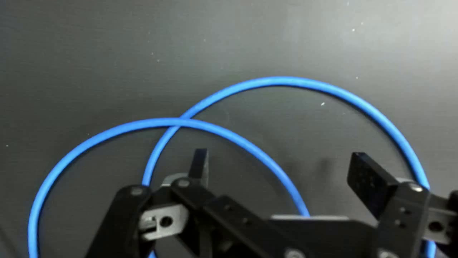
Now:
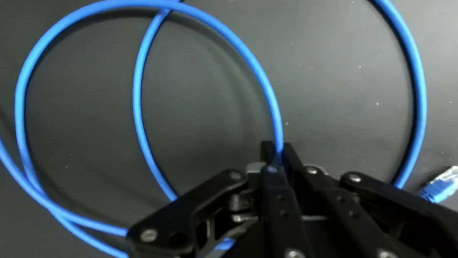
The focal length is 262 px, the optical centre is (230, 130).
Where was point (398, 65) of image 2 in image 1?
[400, 164]
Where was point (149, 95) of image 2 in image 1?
hidden
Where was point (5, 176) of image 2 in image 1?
out of view
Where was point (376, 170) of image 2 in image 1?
out of view
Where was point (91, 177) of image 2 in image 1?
out of view
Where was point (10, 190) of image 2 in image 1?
out of view
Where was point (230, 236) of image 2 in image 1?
on the gripper
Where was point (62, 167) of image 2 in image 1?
out of view
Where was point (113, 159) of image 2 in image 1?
out of view
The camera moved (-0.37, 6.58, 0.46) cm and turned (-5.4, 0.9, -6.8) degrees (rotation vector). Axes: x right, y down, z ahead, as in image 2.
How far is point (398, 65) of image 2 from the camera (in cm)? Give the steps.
Same point in image 1: (400, 164)
Lens distortion: small
With the camera's turn undone = (400, 164) rotated by (5.4, -0.9, 6.8) degrees = (389, 158)
Disparity in y = 158 - 65 = 93 px
Pixels from centre = 158 - 130 = 28 px
Depth = (focal length * move down - pixels from centre * move ahead) / disparity = (262 * 6.58 - 28 * 0.46) / 93 = (1723.96 - 12.88) / 93 = 1711.08 / 93 = 18.4 cm
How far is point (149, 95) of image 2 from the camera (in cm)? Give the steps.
Same point in image 1: hidden, so can't triangulate
Depth by eye ≈ 20.0 cm
